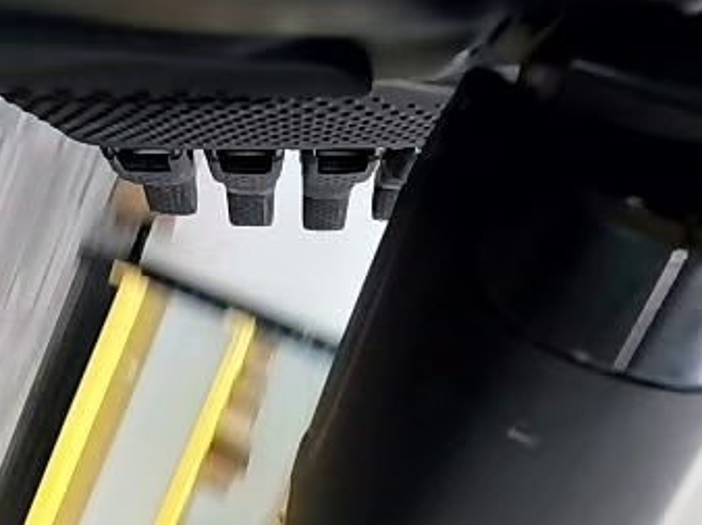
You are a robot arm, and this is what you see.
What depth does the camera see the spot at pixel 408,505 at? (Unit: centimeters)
6.2 cm.
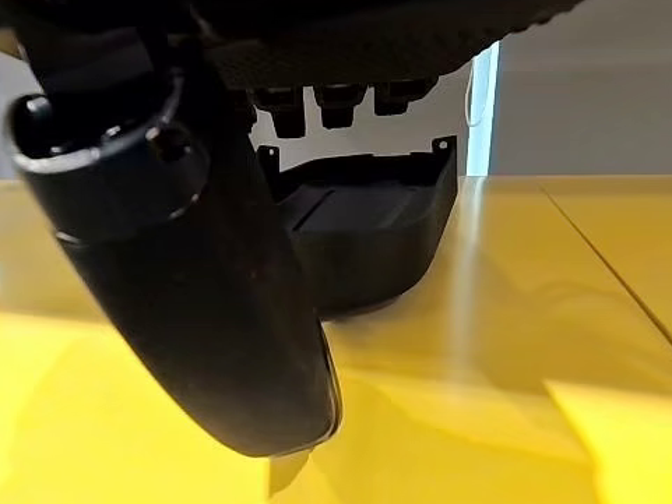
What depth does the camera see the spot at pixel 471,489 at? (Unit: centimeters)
10.8 cm.
